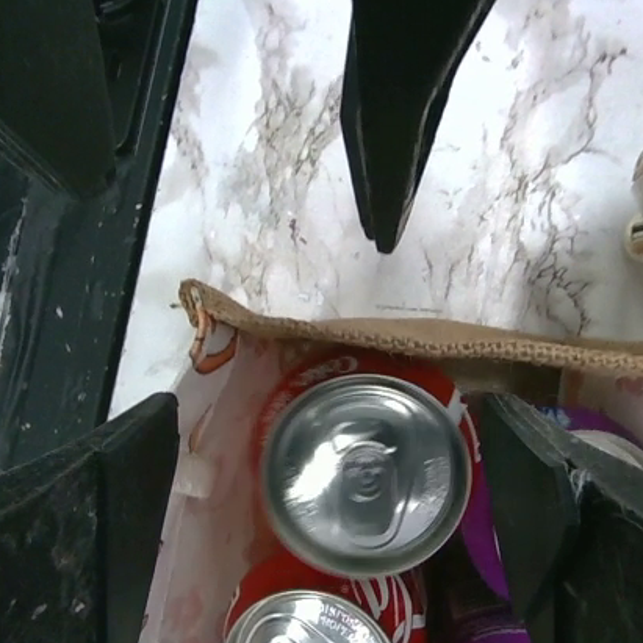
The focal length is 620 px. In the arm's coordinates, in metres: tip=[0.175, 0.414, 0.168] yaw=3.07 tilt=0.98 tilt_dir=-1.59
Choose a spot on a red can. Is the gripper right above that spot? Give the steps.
Red can: at (391, 599)
Where the gripper would land: (333, 403)
Error right in the image ≈ 0.015 m
Error up in the image ≈ -0.058 m
Image right, in the arm's axes = (cos(yaw), sin(yaw)) = (cos(3.07), sin(3.07)) = (-0.997, 0.072)
Image up, in the arm's axes = (-sin(yaw), cos(yaw)) = (-0.072, -0.997)
Move = error right × image right + error up × image up = 0.015 × (-0.997, 0.072) + (-0.058) × (-0.072, -0.997) = (-0.011, 0.059) m
Goal = tip + move = (0.175, 0.414) + (-0.011, 0.059) = (0.164, 0.473) m
Length of the move = √((-0.011)² + 0.059²) = 0.060 m
Lined up (within 0.02 m)? 0.060 ≥ 0.02, so no
